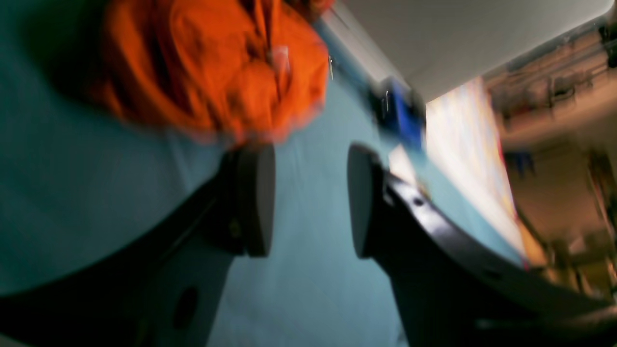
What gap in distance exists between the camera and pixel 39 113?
0.181 m

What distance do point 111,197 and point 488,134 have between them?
136.3cm

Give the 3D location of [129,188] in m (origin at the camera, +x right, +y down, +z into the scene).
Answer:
(-0.141, 0.012, 0.207)

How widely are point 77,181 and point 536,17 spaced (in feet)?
2.405

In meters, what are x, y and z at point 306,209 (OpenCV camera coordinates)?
(-0.004, 0.045, 0.329)

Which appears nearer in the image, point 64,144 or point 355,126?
point 64,144

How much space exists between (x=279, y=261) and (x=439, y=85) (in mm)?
602

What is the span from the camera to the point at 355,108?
479mm

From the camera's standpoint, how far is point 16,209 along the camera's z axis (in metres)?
0.161

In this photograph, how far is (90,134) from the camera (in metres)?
0.199

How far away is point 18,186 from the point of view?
16.4cm

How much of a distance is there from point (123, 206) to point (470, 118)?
46.06 inches

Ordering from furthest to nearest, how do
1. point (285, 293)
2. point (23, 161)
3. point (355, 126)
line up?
1. point (355, 126)
2. point (285, 293)
3. point (23, 161)

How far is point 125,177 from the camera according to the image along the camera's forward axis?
0.679 ft

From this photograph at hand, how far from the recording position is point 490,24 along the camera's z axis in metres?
0.521

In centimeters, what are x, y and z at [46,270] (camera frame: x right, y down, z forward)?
(-16.4, 6.0, 16.2)

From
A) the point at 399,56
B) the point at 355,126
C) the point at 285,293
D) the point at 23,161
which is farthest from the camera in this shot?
the point at 399,56

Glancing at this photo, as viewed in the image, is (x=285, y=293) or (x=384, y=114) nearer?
(x=285, y=293)

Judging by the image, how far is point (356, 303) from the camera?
0.336 metres

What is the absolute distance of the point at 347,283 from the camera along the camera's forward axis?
1.105 feet

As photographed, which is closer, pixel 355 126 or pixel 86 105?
pixel 86 105

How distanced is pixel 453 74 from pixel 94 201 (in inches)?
27.81

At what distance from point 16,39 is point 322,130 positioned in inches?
12.34
